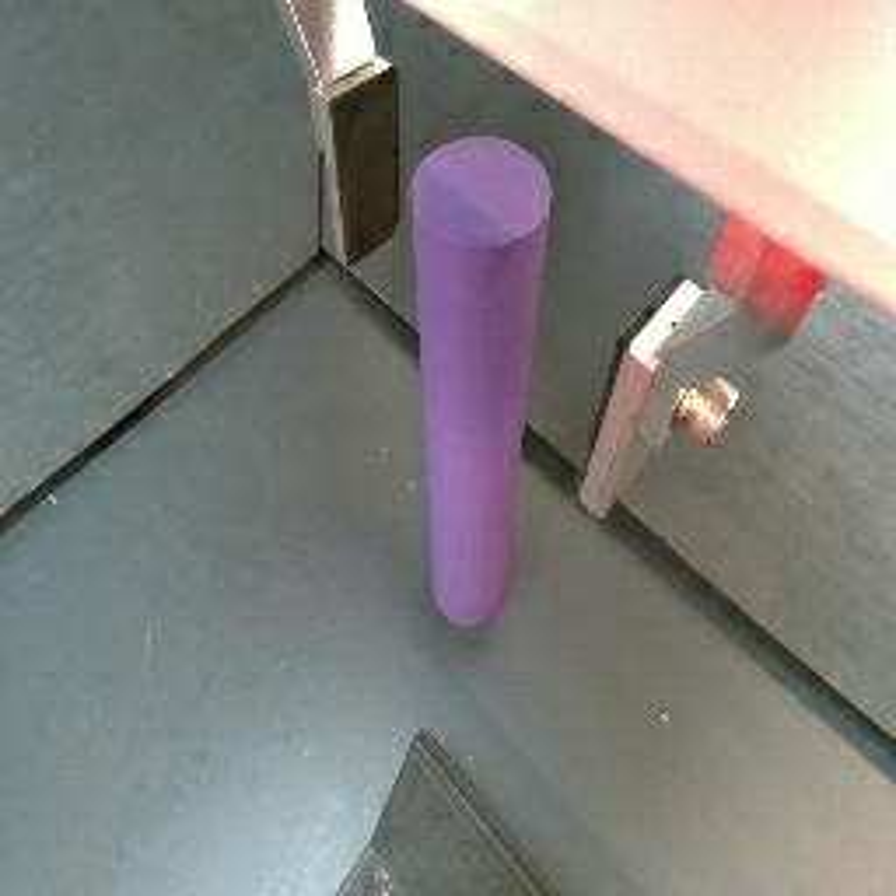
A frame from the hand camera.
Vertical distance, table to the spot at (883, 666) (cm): 2
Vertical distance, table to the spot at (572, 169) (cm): 7
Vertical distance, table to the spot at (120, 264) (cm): 4
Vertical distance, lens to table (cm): 22
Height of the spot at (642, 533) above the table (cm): 0
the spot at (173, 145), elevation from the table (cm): 7
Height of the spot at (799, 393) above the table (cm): 6
